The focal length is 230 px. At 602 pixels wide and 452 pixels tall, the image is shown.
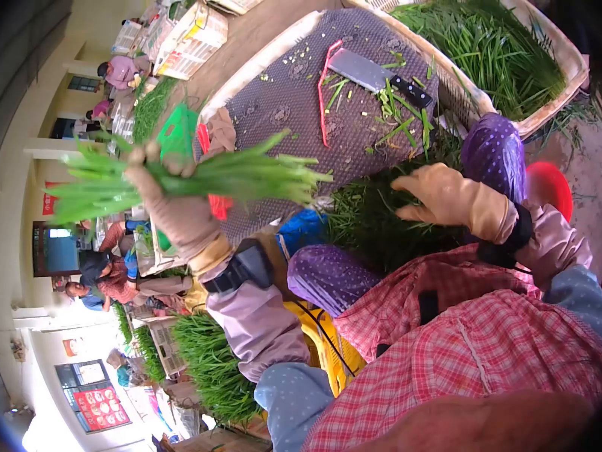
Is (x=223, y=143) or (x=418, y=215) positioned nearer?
(x=418, y=215)

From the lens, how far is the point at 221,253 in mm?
283

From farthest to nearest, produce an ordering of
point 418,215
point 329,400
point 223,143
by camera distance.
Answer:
point 223,143 → point 418,215 → point 329,400

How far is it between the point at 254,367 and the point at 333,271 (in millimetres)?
261

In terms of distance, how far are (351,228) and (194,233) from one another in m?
0.569

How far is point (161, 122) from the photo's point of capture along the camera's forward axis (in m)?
1.914

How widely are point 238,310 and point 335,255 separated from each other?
0.279 m

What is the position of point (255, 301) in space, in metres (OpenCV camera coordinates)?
(-0.061, 0.103, 0.298)

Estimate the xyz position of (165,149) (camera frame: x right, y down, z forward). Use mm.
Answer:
(-797, -447, 1146)

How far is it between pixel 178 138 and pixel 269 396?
136.3 cm

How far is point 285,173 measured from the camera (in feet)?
1.022

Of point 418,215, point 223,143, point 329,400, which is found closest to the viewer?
point 329,400

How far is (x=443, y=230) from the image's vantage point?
1.614 ft

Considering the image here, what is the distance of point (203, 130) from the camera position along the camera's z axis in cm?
70.6

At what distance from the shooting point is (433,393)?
0.413 feet

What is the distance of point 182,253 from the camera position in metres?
0.257

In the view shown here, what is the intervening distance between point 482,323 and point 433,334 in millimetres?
65

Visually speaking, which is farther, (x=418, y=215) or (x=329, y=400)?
(x=418, y=215)

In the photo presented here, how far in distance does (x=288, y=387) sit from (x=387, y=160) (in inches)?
16.50

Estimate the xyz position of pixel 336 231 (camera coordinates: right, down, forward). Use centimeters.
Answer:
(13.0, 1.9, 85.3)

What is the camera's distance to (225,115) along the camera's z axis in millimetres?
660

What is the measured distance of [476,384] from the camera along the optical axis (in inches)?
4.24
